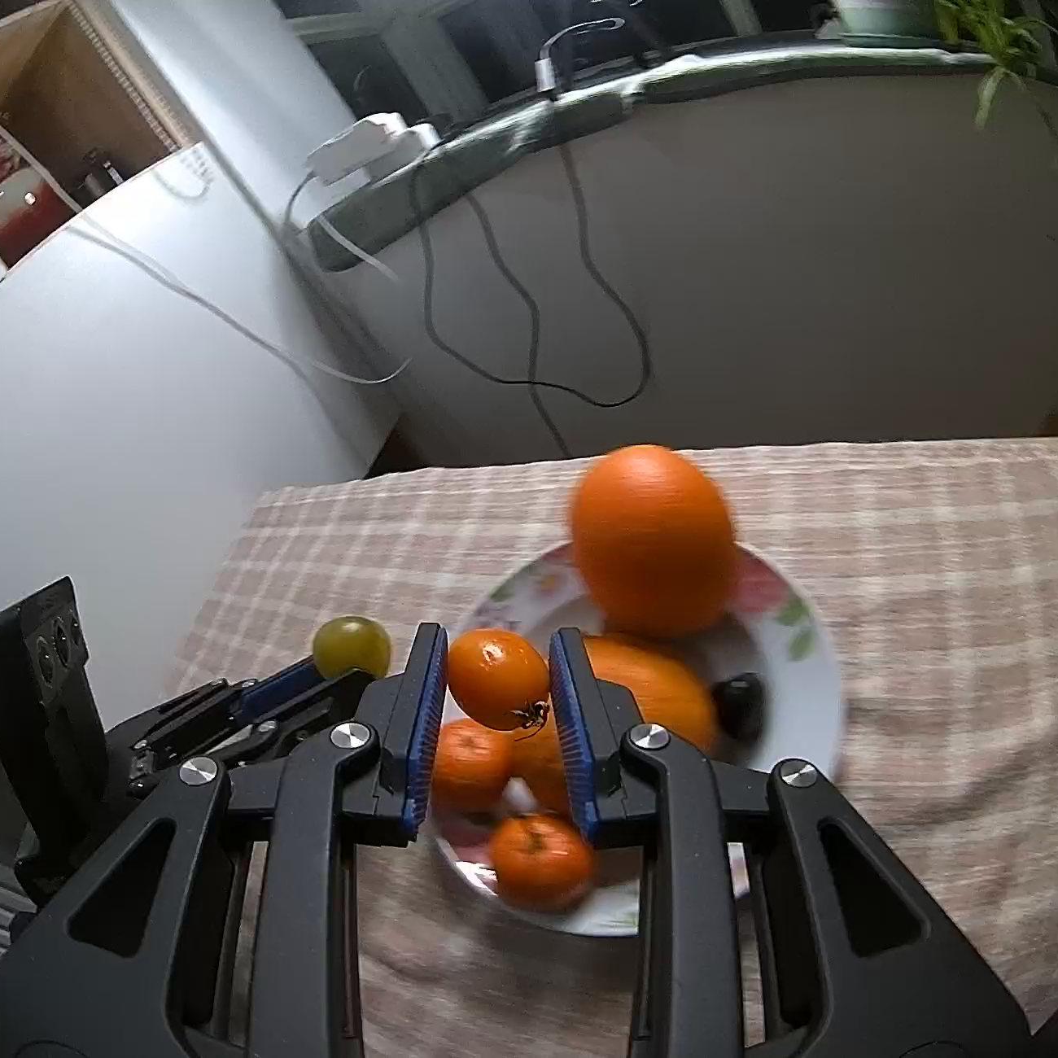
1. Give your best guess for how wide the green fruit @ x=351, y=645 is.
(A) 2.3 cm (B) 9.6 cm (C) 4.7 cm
A
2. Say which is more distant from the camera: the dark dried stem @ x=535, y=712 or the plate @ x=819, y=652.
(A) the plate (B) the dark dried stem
A
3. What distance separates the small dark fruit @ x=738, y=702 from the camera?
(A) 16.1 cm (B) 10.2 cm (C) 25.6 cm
A
